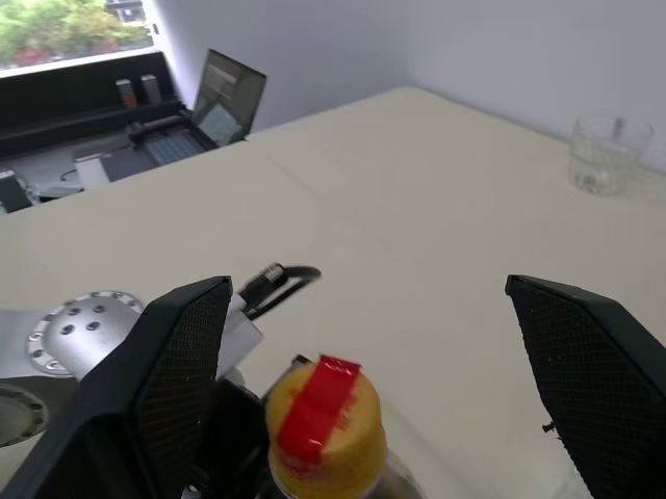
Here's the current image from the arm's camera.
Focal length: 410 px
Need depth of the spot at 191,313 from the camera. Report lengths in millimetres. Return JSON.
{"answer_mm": 78}
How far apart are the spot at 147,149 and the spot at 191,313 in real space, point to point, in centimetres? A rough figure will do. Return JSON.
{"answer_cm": 103}
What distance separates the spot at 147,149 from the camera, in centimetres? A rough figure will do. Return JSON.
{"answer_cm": 99}
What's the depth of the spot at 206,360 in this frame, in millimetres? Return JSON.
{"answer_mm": 85}
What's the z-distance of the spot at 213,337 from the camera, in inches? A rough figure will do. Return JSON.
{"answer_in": 4}
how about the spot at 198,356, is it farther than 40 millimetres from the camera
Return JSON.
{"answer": true}
